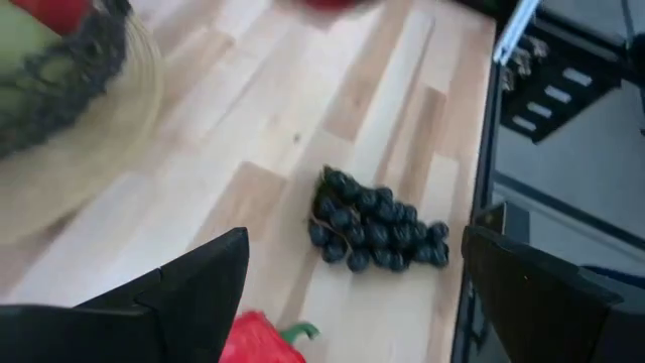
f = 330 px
the green stem near (x=296, y=331) depth value: 8 inches.
camera-to-spot at (x=201, y=42) distance: 15 inches.
3D dist the green stem near (x=296, y=331) to the spot at (x=85, y=222): 7 inches.
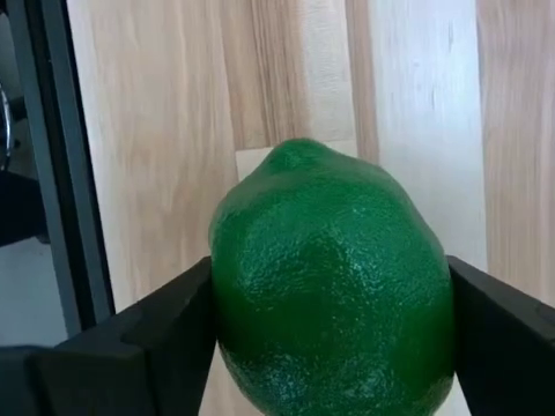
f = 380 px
the black frame rail near (x=57, y=173) depth value: 5 inches.
camera-to-spot at (x=359, y=23) distance: 5 inches.
3D dist the black frame rail near (x=57, y=173) to the spot at (x=98, y=32): 2 inches.
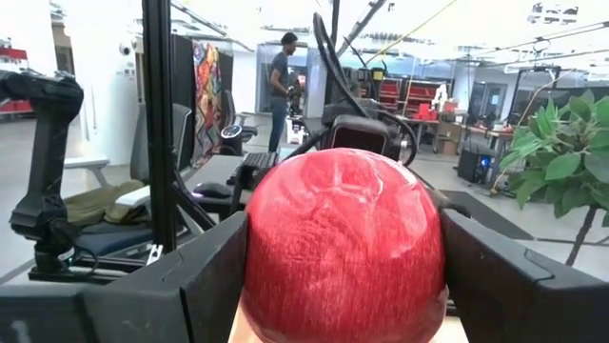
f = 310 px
the spot at (x=433, y=247) depth value: 4 inches.
camera-to-apple near (x=344, y=250) distance: 3 inches.
3D dist the apple near (x=344, y=250) to the spot at (x=206, y=133): 164 inches.
